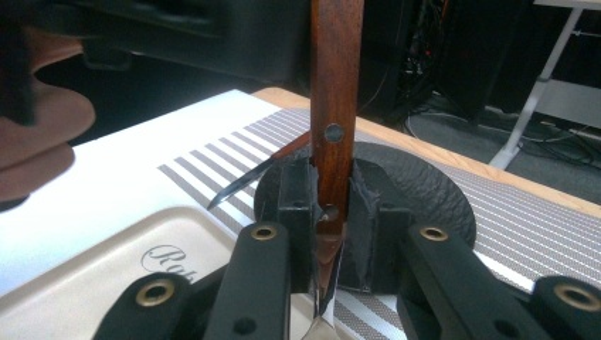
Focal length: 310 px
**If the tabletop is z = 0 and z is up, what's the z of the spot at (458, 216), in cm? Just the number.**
3.6

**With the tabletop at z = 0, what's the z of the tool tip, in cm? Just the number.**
16.2

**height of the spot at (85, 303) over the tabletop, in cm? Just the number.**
0.0

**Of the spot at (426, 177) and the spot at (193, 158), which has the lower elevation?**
spot at (193, 158)

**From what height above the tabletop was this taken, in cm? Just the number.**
23.3

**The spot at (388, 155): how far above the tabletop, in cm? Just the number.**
3.5

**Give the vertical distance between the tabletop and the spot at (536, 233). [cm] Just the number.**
1.8

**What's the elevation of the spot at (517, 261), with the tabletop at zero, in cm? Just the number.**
1.7

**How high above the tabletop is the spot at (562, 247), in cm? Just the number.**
1.9

